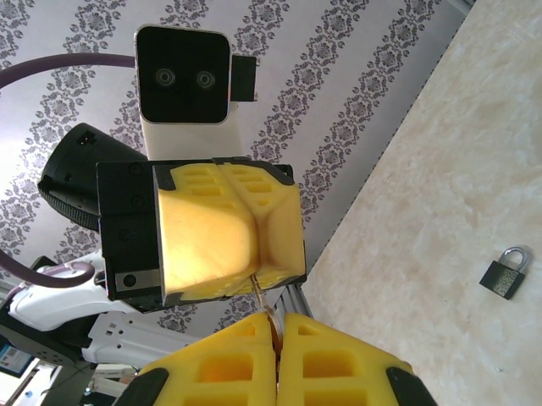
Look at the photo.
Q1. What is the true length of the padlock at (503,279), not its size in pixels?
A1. ~5.2 centimetres

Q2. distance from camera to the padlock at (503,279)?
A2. ~31.9 centimetres

